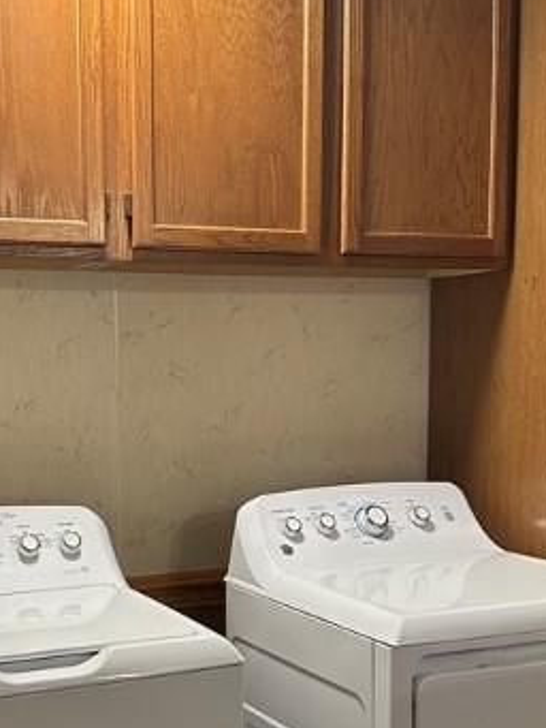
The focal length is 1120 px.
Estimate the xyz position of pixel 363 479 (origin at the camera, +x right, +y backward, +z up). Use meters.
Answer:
(0.24, -2.95, -0.30)

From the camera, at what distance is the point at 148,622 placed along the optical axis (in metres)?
1.91

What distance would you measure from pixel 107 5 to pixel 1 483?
1.04 metres

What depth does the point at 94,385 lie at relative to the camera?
2.60m

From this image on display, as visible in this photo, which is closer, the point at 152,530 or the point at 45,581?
the point at 45,581

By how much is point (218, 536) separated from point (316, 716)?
2.20 feet

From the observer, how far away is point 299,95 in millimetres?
2485

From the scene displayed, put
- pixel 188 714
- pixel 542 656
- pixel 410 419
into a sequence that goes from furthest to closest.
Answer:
pixel 410 419
pixel 542 656
pixel 188 714

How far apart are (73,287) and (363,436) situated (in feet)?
2.85

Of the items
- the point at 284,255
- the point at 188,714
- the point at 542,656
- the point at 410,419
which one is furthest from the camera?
the point at 410,419

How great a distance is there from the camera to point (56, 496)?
2554 millimetres

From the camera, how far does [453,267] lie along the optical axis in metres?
2.70

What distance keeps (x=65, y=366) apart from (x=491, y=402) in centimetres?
104

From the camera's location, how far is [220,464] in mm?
2753

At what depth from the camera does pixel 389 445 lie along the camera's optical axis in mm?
2996

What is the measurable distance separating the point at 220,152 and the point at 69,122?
0.33m

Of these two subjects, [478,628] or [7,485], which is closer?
[478,628]

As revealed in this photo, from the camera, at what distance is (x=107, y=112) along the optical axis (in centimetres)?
229

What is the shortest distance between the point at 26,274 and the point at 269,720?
112 cm

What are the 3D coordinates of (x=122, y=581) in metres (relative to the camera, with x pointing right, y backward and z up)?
(-0.31, -2.29, -0.45)

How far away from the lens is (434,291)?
3.04 meters

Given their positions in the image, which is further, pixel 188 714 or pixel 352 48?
pixel 352 48

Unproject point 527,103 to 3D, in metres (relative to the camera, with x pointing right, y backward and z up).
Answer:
(0.58, -2.71, 0.59)
